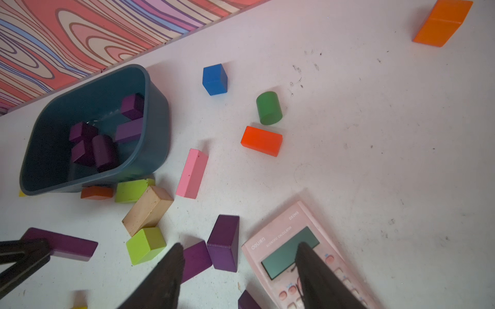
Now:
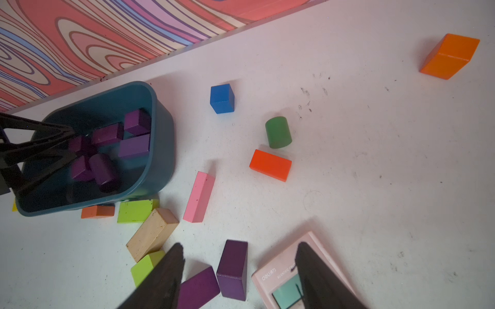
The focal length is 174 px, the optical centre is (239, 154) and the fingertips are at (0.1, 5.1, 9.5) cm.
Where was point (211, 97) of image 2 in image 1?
[204, 77]
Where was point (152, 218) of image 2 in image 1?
[146, 194]
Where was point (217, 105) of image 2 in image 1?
[209, 85]
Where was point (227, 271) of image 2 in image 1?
[217, 241]
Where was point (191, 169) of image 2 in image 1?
[185, 149]
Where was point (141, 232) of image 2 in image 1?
[136, 208]
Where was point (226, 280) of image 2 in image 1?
[216, 250]
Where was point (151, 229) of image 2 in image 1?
[146, 205]
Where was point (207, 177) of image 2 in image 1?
[200, 154]
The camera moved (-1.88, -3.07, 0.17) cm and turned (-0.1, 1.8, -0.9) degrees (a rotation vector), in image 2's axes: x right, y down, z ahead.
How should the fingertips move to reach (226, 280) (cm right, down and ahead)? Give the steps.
Match in image 1: (216, 250)
Lens distortion: small
Corrected for the turn = (216, 250) rotated by (0.1, -1.8, 0.9) degrees = (209, 250)
Parallax in y = 250 − 280 = -30 px
Pixels from centre = 250 − 154 = 96 px
Depth = (focal length × move down − pixels from centre × move ahead) ÷ parallax = (174 × (-3.07) − 96 × 0.17) ÷ (-30) = (-534.18 − 16.32) ÷ (-30) = -550.5 ÷ (-30) = 18.4 cm
Right of the camera ≈ -1.4 cm
Down from the camera ≈ 12.5 cm
Offset = (right, down, depth) − fingertips = (-1.4, 12.5, 18.4) − (0.1, 5.1, 9.5) = (-1.5, 7.4, 8.9) cm
Between the fingers? no
